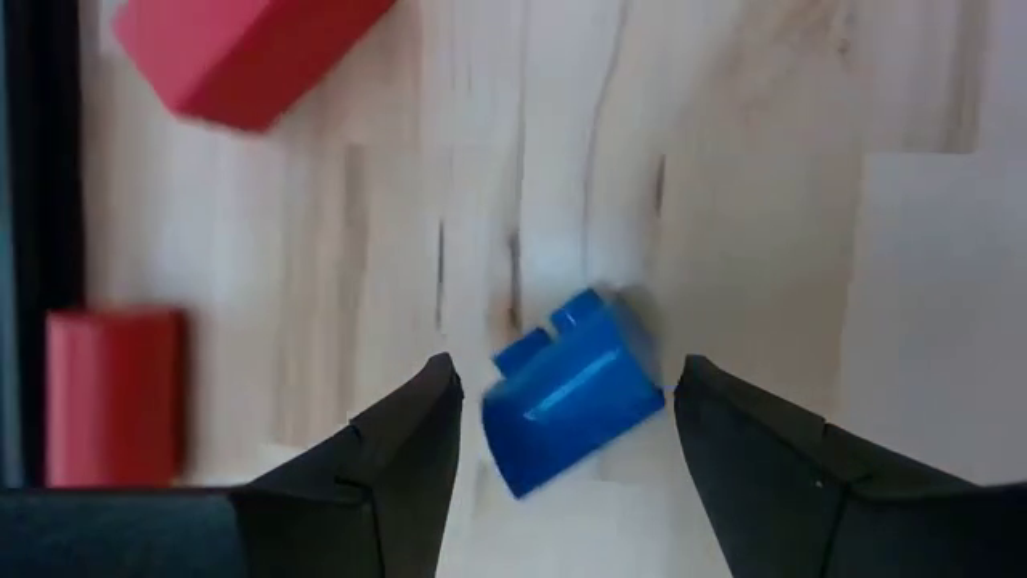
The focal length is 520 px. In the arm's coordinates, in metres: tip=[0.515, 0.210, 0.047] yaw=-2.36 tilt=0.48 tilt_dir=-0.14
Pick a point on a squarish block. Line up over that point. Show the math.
Squarish block: at (570, 390)
Spot straight below the gripper: (566, 384)
Error right in the picture ~ 0.001 m
Error up in the picture ~ -0.001 m
Picture right, in the arm's axes = (cos(yaw), sin(yaw)) = (cos(-2.36), sin(-2.36)) = (-0.710, -0.704)
Picture up, in the arm's axes = (-sin(yaw), cos(yaw)) = (0.704, -0.710)
Move = error right * picture right + error up * picture up = 0.001 * (-0.710, -0.704) + (-0.001) * (0.704, -0.710) = (-0.001, 0.000) m
New position = tip + move = (0.515, 0.210) + (-0.001, 0.000) = (0.514, 0.210) m
Distance to move = sqrt((-0.001)**2 + 0.000**2) = 0.001 m
Lined up already (within 0.02 m)? 0.001 < 0.02, so yes
